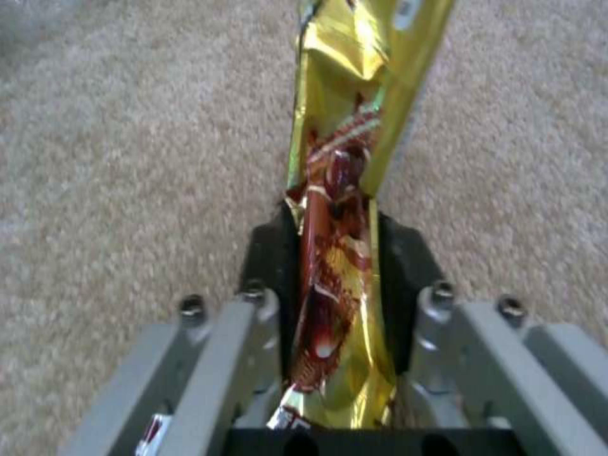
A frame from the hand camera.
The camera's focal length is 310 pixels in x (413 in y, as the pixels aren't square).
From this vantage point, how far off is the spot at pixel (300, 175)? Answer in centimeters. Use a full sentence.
The camera sees the spot at pixel (300, 175) at a depth of 11 centimeters.
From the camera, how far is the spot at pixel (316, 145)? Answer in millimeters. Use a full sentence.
Relative to the camera, the spot at pixel (316, 145) sits at a depth of 112 millimeters.
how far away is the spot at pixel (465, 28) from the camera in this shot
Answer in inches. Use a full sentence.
The camera is separated from the spot at pixel (465, 28) by 7 inches.
